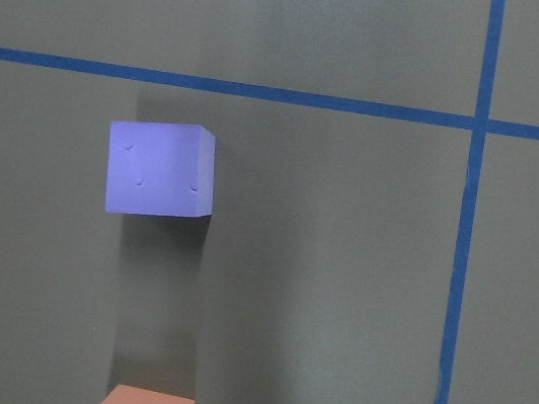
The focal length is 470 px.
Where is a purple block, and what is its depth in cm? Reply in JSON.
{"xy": [159, 171], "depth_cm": 30.5}
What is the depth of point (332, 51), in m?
0.361
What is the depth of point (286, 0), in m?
0.365
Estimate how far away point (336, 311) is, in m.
0.351
